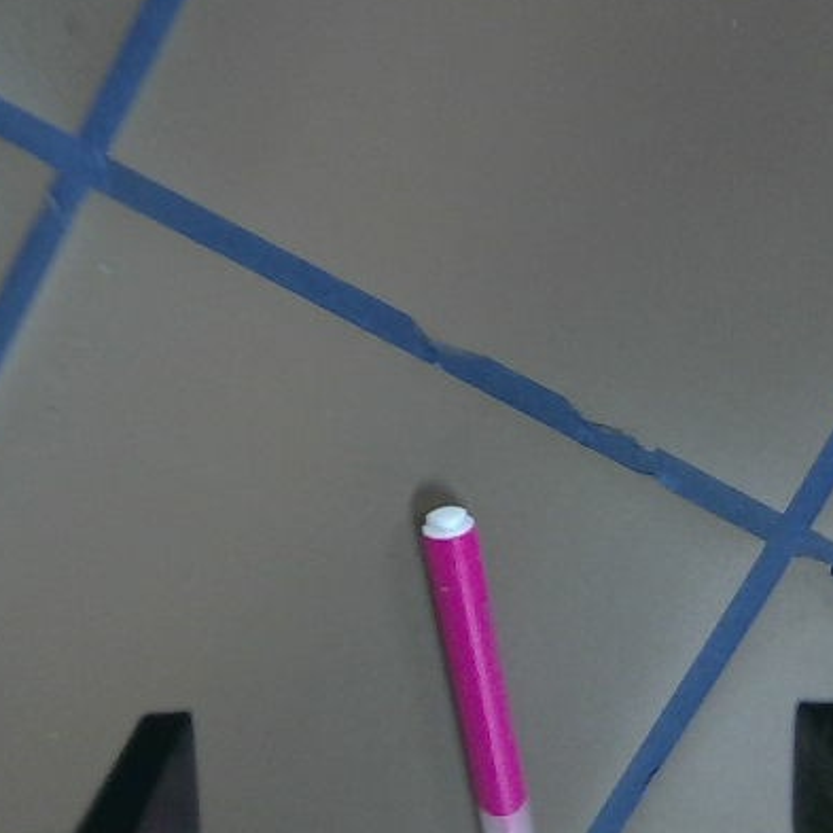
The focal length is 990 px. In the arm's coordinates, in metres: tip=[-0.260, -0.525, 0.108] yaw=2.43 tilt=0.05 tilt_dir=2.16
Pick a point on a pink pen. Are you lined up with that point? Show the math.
Pink pen: at (450, 533)
Spot straight below the gripper: (433, 513)
Offset right in the image ≈ 0.005 m
Offset up in the image ≈ -0.005 m
Image right, in the arm's axes = (cos(yaw), sin(yaw)) = (cos(2.43), sin(2.43)) = (-0.757, 0.653)
Image up, in the arm's axes = (-sin(yaw), cos(yaw)) = (-0.653, -0.757)
Move = offset right × image right + offset up × image up = 0.005 × (-0.757, 0.653) + (-0.005) × (-0.653, -0.757) = (-0.001, 0.007) m
Target = tip + move = (-0.260, -0.525) + (-0.001, 0.007) = (-0.261, -0.518) m
Distance to move = √((-0.001)² + 0.007²) = 0.007 m
Lined up (within 0.02 m)? 0.007 < 0.02, so yes
